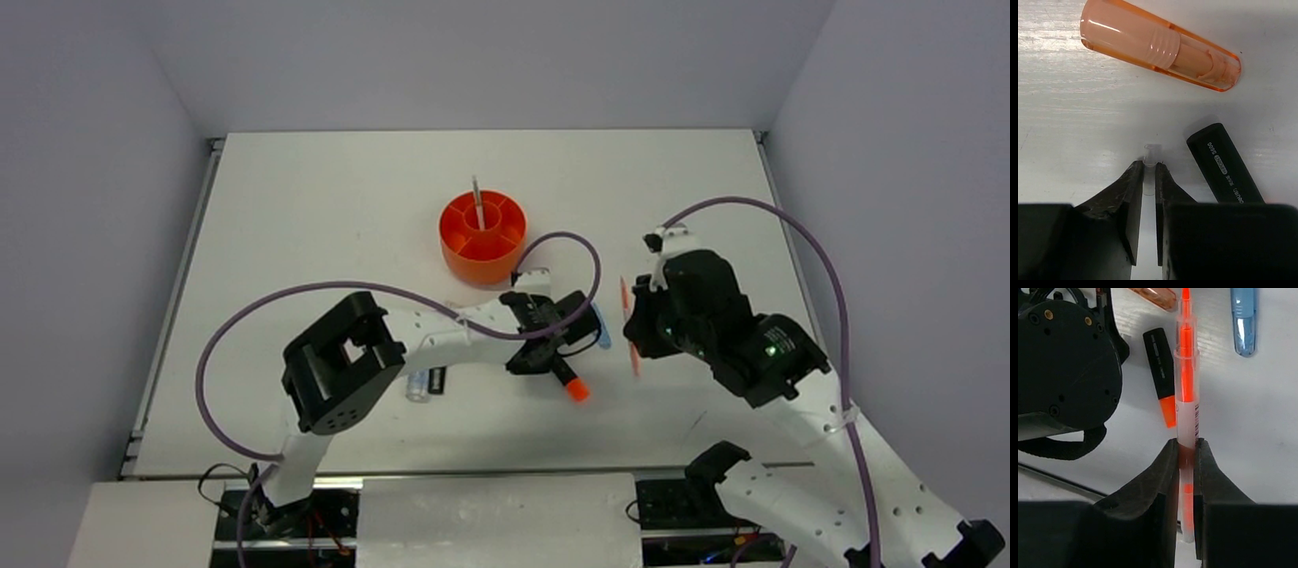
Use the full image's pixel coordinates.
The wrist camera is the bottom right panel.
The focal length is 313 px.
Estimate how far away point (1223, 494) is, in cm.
8.1
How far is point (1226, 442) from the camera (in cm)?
33.4
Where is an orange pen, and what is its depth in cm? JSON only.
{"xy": [1187, 370], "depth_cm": 11.6}
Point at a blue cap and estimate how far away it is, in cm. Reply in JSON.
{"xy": [1242, 309], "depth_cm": 30.5}
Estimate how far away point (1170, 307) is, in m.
0.33
